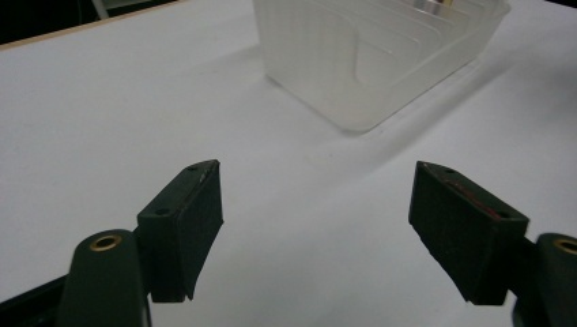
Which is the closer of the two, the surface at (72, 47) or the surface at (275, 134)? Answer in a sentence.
From the camera's viewpoint, the closer of the surface at (72, 47) and the surface at (275, 134) is the surface at (275, 134).
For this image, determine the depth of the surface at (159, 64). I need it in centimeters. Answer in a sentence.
The surface at (159, 64) lies at roughly 31 cm from the camera.
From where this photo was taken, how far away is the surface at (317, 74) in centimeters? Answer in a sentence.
The camera is separated from the surface at (317, 74) by 22 cm.
